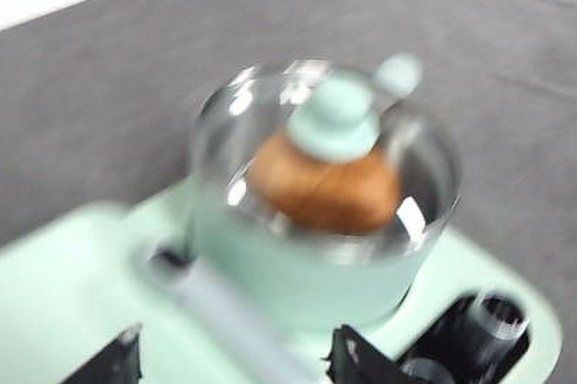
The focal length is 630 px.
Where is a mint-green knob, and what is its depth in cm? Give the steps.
Pixel: (334, 126)
Endpoints: (310, 154), (369, 91)
Span in the image = √((369 - 310)² + (154 - 91)²) = 86 px
Actual span ≈ 4.7 cm
Depth = focal length × actual span / span in the image = 630 × 4.7 / 86 = 34.4 cm
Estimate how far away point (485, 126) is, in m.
0.635
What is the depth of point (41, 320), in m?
0.334
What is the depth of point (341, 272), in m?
0.325
